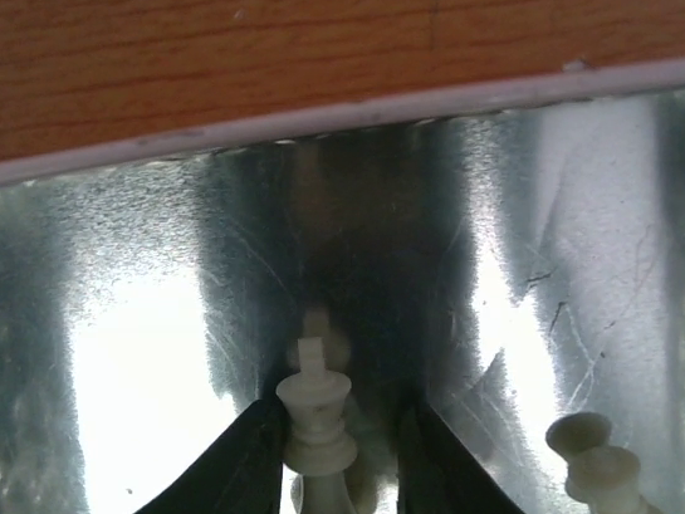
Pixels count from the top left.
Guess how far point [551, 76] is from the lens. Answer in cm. Approx. 8.2 centimetres.
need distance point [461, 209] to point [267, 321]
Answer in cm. Approx. 4.1 centimetres.
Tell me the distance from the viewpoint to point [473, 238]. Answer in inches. Approx. 3.4 inches.
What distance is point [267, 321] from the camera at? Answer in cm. Approx. 9.2 centimetres.
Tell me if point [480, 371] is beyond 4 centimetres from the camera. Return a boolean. True
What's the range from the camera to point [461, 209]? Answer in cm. Approx. 8.6 centimetres.
